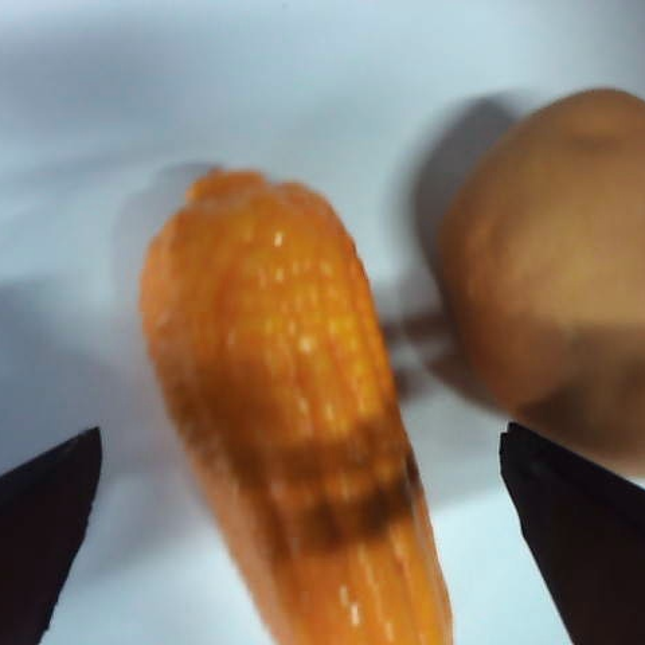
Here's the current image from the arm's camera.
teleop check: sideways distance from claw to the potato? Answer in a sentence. It's 0.056m to the right.
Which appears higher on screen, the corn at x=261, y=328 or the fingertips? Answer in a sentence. The corn at x=261, y=328 is higher in the picture.
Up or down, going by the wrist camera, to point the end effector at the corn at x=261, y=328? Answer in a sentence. Move the hand up.
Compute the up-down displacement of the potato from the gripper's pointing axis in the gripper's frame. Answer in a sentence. You need 0.044m up.
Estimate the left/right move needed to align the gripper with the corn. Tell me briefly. 0.007m to the left, more or less.
